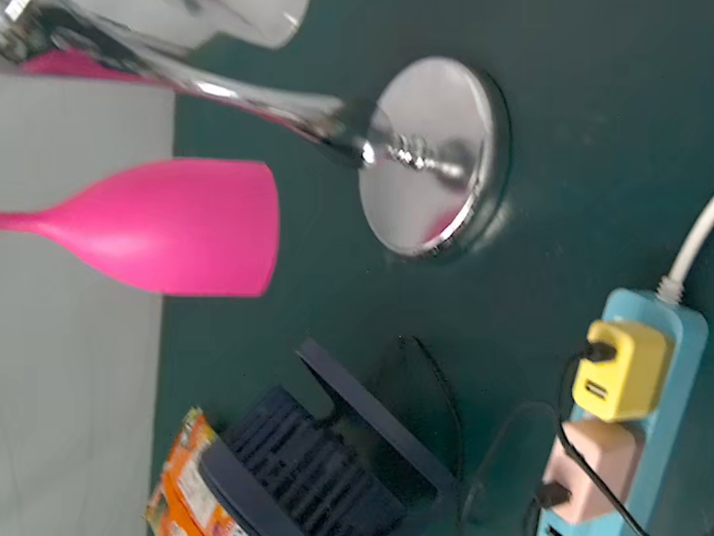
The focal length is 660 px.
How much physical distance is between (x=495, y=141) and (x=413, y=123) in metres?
0.078

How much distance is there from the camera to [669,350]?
31.8 centimetres

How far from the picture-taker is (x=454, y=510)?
17.98 inches

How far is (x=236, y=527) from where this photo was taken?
621 mm

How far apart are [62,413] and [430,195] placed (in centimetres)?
51.0

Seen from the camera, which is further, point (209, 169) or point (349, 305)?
point (349, 305)

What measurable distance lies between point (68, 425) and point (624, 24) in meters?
0.687

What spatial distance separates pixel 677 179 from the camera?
0.349 m

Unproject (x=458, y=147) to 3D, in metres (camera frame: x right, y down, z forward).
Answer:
(0.075, -0.082, 0.467)

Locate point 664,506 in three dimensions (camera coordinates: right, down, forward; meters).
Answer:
(0.169, 0.123, 0.337)

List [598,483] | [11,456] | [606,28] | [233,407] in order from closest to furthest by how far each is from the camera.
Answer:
[598,483] → [606,28] → [233,407] → [11,456]

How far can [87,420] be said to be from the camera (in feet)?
2.677

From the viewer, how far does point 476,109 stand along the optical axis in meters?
0.458

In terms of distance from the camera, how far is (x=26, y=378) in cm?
78.8

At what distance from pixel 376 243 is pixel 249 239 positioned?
0.484 feet

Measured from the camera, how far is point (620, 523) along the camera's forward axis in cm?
33.4

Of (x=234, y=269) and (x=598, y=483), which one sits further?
(x=234, y=269)

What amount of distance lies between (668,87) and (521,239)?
0.135m

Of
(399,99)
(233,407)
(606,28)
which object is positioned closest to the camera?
(606,28)

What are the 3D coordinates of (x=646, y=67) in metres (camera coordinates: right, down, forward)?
(0.180, -0.117, 0.374)

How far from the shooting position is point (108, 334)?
833 millimetres

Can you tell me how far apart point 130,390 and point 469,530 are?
510 millimetres
